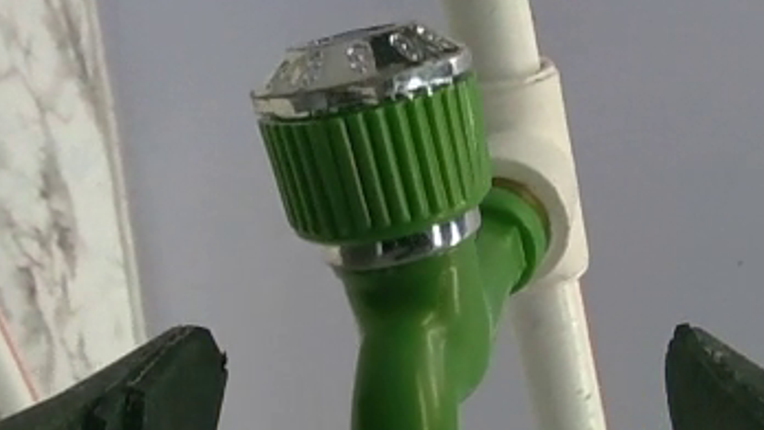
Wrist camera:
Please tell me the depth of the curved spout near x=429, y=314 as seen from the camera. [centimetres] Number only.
14.7
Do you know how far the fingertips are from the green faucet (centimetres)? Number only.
4.1
